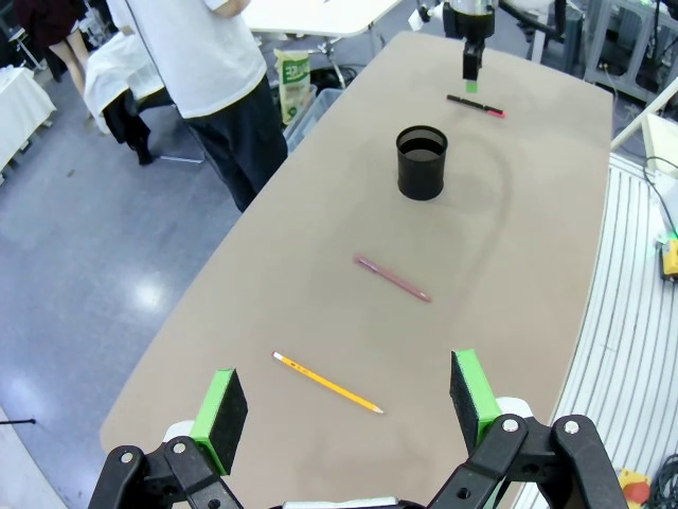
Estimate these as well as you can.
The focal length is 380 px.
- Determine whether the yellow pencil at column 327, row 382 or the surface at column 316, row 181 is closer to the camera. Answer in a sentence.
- Comparing the yellow pencil at column 327, row 382 with the surface at column 316, row 181, the nearer to the camera is the yellow pencil at column 327, row 382.
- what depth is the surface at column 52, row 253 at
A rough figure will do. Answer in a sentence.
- The camera is separated from the surface at column 52, row 253 by 206 cm.
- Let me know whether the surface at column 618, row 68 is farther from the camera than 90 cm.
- yes
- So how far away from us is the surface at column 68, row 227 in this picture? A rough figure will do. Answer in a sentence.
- The surface at column 68, row 227 appears at a camera distance of 215 cm.
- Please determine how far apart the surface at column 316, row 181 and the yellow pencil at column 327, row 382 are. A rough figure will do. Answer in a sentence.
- The distance separating the surface at column 316, row 181 and the yellow pencil at column 327, row 382 is roughly 37 cm.
